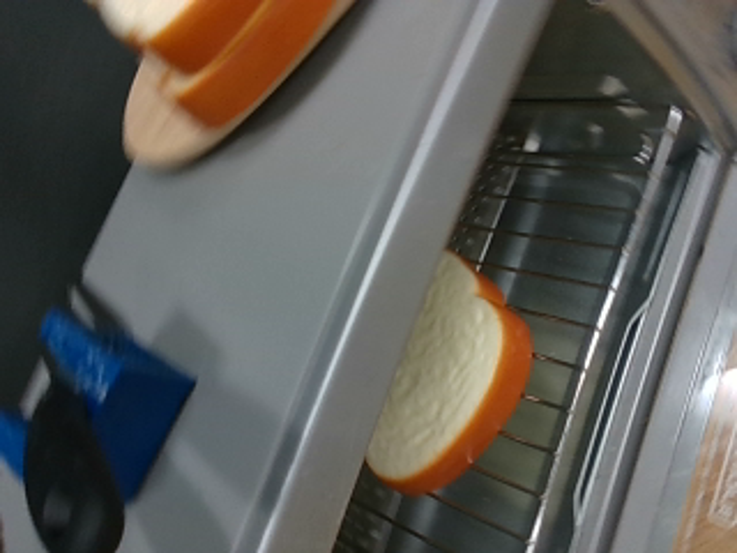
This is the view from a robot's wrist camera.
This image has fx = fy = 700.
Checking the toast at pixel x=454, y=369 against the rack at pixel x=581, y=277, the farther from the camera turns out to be the rack.
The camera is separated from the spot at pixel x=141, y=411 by 24.2 cm.
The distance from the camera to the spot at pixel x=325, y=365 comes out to 22.7 cm.
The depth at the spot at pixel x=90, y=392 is 22.6 cm.
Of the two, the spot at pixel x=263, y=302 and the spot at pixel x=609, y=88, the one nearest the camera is the spot at pixel x=263, y=302.
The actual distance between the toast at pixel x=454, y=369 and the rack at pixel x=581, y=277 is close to 11.8 cm.
